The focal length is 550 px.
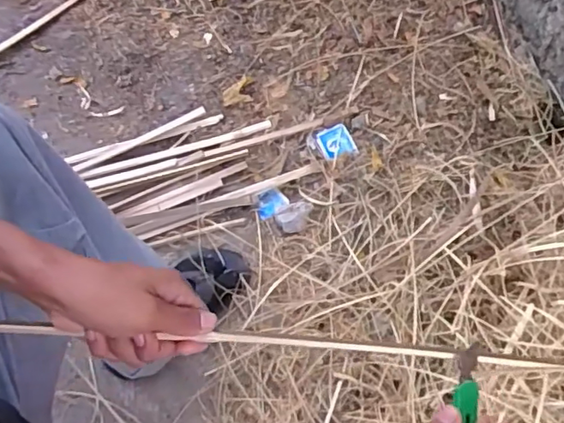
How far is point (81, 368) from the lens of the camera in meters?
0.829

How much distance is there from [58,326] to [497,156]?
2.637 feet

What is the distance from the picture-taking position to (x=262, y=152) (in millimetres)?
1026

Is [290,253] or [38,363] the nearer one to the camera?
[38,363]

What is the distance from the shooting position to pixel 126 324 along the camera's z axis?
38.5 cm

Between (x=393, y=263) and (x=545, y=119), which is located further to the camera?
(x=545, y=119)

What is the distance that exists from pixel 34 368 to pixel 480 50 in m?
0.932

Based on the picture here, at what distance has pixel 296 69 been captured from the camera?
1.069 meters

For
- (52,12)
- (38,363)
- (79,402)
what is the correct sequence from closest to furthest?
(38,363)
(79,402)
(52,12)

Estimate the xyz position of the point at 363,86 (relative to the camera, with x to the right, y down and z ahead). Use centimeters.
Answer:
(15.5, -23.8, 104.5)

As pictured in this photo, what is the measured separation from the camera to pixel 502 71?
103.8 centimetres

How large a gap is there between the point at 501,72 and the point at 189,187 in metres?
0.621

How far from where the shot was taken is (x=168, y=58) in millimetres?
1107

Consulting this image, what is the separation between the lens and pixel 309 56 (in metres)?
1.073

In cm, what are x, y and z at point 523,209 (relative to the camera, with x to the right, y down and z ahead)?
(38.3, -0.3, 87.6)

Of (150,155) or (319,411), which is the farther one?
(150,155)

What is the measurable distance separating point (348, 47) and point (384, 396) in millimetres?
646

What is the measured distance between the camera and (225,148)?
1.026m

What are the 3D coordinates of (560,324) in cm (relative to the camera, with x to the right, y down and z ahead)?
(37.5, 15.3, 74.4)

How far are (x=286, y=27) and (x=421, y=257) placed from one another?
1.763ft

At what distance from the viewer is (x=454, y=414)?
40.7 cm

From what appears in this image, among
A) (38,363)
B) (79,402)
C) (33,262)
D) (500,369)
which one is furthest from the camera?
(79,402)

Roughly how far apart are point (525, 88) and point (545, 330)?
0.496 meters
